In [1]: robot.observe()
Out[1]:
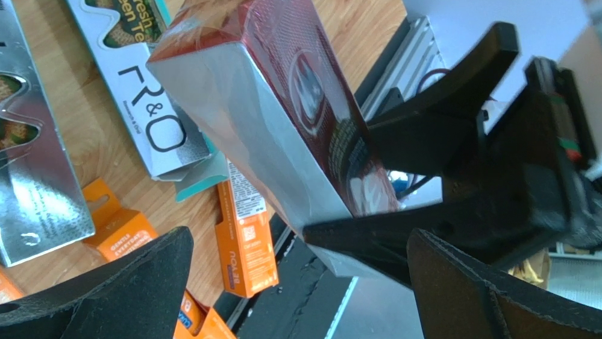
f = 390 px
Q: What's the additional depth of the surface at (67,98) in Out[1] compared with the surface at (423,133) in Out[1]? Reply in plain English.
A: 2.3in behind.
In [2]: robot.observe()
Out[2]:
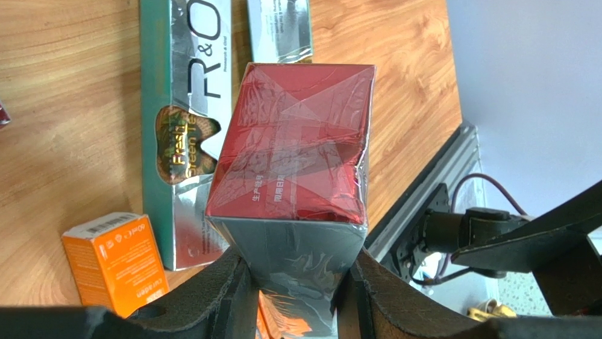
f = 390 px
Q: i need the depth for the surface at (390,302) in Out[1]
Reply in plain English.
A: 21.9in, roughly.
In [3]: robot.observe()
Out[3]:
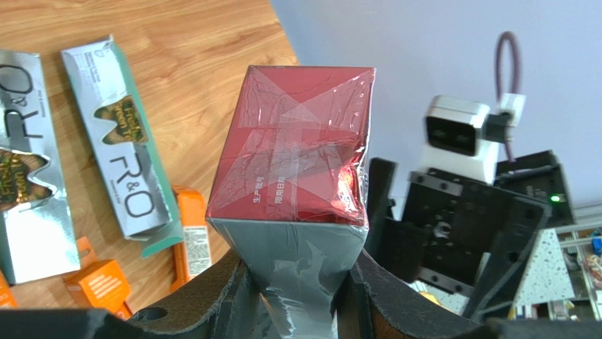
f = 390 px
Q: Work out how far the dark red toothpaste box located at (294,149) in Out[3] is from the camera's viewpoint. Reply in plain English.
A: I'd say 3.7in.
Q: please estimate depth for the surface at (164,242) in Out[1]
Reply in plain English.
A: About 4.7in from the camera.
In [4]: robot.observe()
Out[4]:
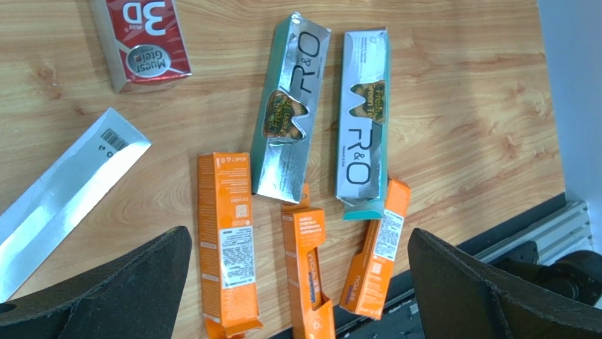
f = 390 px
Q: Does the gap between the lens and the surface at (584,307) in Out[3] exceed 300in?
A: no
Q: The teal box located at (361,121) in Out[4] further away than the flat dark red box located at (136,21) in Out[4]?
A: yes
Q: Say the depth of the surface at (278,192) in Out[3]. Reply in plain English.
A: About 3.4in.
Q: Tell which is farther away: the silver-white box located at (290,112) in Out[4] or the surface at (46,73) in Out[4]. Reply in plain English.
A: I'd go with the silver-white box located at (290,112) in Out[4].
